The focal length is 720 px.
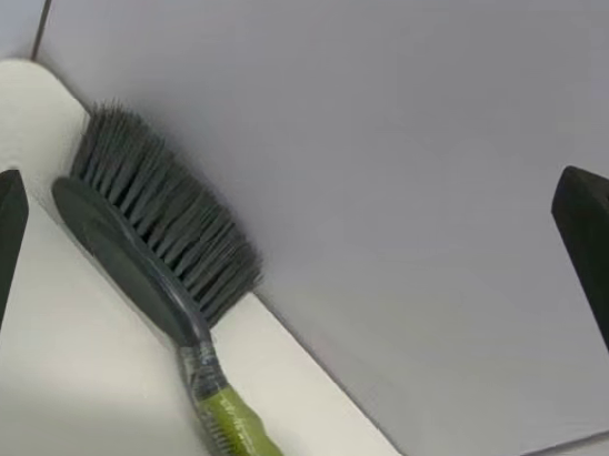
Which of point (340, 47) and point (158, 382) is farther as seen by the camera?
point (158, 382)

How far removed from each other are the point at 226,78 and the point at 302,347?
19.3 cm

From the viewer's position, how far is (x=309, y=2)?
340 millimetres

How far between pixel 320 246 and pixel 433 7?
166mm

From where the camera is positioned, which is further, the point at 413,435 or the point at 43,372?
the point at 413,435

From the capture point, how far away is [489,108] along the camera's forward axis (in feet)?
1.03

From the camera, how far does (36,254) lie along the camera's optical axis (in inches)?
16.97

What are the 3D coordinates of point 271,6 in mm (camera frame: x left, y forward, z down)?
(17, 355, -110)

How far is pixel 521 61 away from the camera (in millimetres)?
296

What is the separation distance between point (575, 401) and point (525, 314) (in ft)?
0.17

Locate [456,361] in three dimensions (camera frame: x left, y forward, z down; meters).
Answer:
(-0.084, 0.410, 0.075)

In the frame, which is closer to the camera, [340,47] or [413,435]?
[340,47]

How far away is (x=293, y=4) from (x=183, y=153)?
0.14m

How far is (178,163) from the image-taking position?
457mm

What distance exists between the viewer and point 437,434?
1.486 ft

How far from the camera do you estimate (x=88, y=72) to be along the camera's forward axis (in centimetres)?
47.3

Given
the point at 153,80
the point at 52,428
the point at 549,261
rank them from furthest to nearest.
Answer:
the point at 153,80 > the point at 52,428 > the point at 549,261

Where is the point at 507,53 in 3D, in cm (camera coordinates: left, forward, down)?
(-8.1, 29.8, -7.1)

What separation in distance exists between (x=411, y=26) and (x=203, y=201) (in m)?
0.19

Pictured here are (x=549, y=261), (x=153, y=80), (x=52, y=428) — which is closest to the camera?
(x=549, y=261)

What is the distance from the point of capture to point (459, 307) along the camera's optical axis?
1.269ft

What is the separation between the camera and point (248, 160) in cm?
42.5

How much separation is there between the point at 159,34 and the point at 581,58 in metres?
0.24
